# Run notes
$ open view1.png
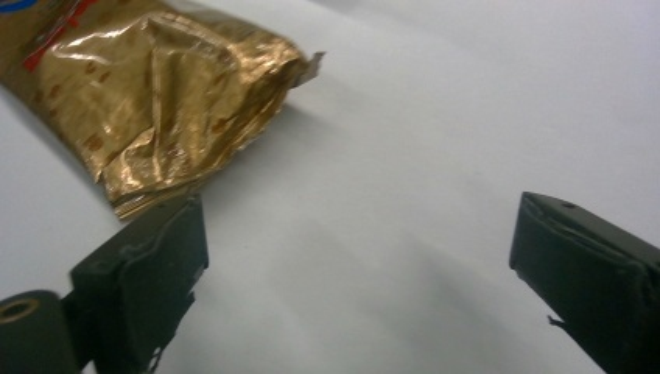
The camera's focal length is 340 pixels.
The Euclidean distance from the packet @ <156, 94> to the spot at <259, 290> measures 7.8 centimetres.
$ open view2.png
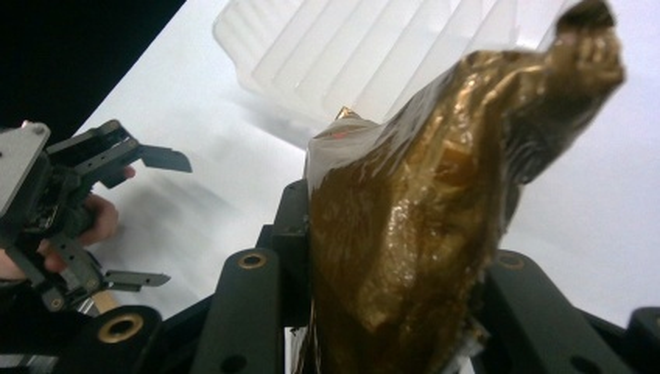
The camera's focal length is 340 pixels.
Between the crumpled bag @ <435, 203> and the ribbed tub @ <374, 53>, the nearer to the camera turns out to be the crumpled bag.
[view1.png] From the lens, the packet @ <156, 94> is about 11.8 centimetres away.
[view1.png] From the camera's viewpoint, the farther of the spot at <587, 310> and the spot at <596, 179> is the spot at <596, 179>.
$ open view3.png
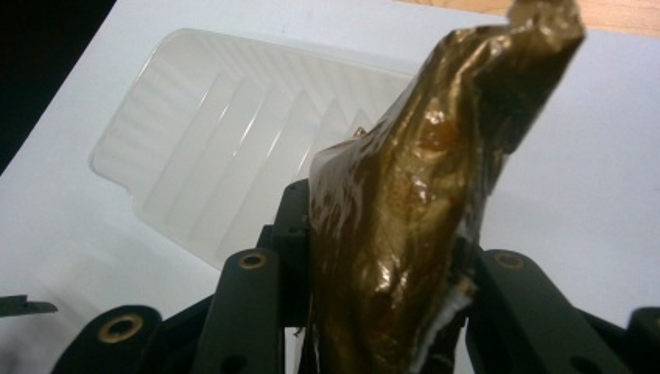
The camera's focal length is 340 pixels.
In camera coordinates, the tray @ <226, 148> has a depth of 26.1 centimetres.
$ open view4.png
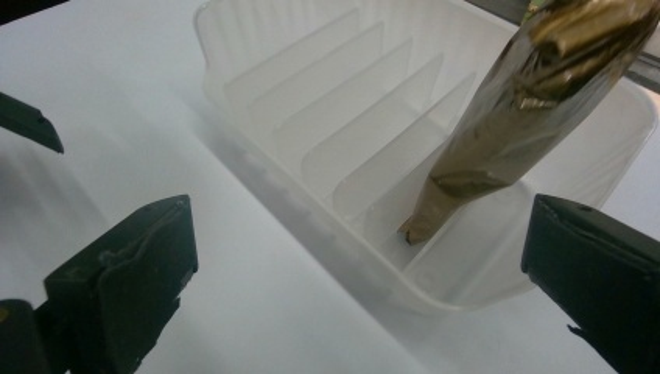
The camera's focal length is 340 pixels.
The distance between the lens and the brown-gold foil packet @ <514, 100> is 9.8 centimetres.
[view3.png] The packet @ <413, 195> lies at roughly 5.9 centimetres from the camera.
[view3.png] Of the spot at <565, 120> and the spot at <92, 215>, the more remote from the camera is the spot at <92, 215>.
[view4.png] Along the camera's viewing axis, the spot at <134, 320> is 6.3 centimetres out.
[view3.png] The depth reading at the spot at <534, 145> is 23.1 centimetres.
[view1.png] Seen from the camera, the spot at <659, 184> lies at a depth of 13.8 centimetres.
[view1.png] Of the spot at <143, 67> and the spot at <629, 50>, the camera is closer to the spot at <143, 67>.
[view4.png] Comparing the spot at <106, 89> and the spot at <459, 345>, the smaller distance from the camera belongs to the spot at <459, 345>.
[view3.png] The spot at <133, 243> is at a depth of 32.2 centimetres.
